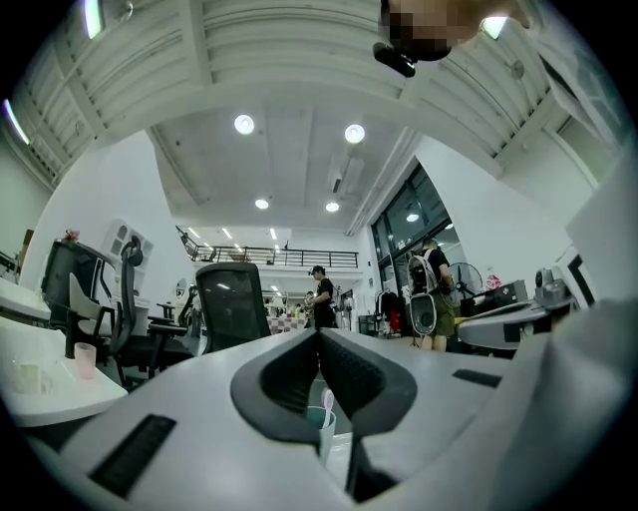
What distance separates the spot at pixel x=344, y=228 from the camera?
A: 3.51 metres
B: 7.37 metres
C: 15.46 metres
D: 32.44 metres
B
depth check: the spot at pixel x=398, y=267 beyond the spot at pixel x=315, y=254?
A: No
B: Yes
A
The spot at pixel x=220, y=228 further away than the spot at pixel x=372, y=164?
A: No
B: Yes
B
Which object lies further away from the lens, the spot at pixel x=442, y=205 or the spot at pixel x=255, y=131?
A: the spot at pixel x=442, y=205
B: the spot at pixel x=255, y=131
B
